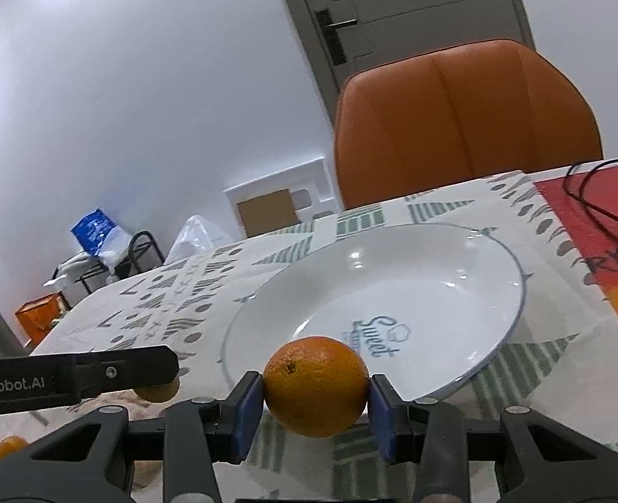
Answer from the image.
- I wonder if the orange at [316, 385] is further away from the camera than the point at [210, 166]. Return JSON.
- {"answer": false}
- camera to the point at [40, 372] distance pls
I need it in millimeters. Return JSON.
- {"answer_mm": 116}
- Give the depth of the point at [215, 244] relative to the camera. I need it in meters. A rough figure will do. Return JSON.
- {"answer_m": 1.73}
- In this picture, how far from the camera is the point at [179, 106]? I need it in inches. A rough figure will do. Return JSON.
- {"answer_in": 67}
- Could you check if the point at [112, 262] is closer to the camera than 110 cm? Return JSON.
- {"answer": false}
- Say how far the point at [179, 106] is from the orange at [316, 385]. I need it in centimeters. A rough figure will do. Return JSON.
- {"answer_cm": 180}
